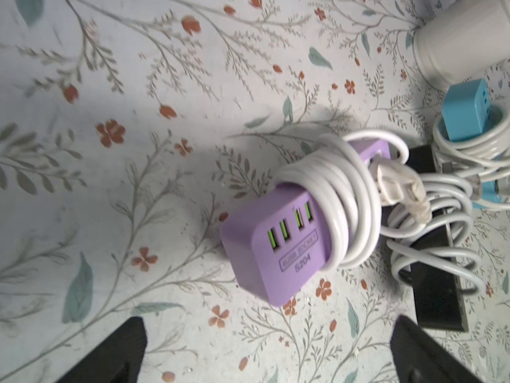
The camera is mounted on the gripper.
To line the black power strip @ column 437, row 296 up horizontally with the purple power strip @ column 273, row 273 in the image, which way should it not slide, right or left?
Right.
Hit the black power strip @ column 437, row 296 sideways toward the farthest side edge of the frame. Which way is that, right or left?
Left.
